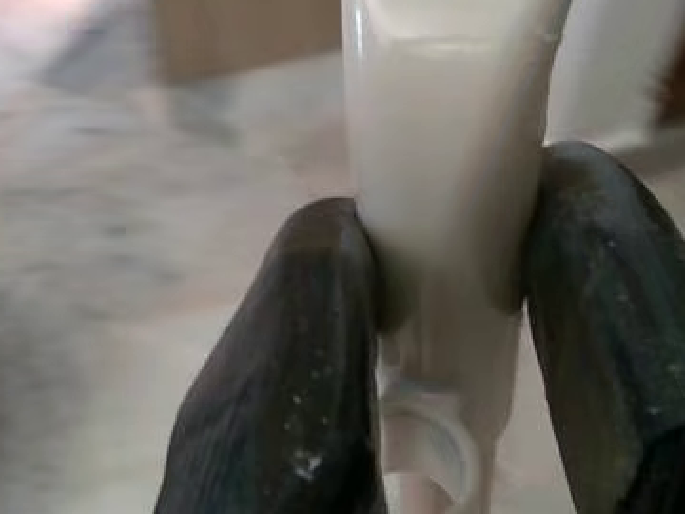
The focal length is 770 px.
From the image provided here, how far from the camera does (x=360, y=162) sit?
0.265 ft

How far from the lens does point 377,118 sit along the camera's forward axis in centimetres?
7.6

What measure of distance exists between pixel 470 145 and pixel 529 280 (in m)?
0.018

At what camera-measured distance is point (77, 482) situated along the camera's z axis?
2.842 ft

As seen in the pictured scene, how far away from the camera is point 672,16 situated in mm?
892

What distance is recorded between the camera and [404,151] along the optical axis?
0.251ft

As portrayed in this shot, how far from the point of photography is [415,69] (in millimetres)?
72

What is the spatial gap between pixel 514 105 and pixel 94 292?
0.989 meters

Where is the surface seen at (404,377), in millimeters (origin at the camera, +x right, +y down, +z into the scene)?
(8, 15, 96)

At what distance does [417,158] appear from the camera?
0.251ft

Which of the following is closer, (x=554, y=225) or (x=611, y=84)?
(x=554, y=225)

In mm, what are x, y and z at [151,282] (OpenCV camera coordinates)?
(-246, 33, 1012)

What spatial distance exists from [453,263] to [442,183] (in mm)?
10

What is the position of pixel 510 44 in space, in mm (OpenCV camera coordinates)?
(16, -20, 70)

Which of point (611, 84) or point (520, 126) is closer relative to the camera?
point (520, 126)

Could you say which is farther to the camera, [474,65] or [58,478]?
[58,478]

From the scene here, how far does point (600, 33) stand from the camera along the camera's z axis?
0.879 meters

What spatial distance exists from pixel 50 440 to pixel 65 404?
0.043 metres

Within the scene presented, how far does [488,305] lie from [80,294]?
977 millimetres

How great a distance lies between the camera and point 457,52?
2.79 inches
